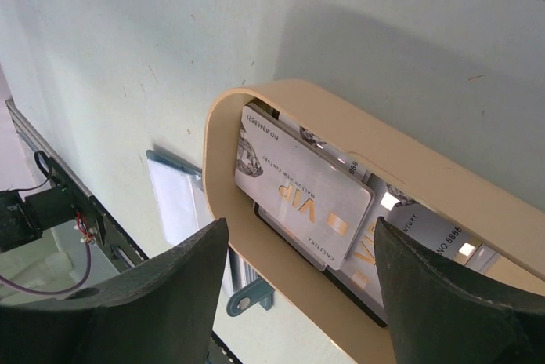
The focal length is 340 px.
L/R offset to the beige tray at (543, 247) from the tips? No need to be exact. Spell it out.
seven centimetres right
Work out how far the beige tray is from the camera's viewpoint. No need to be exact. Spell it out.
ten centimetres
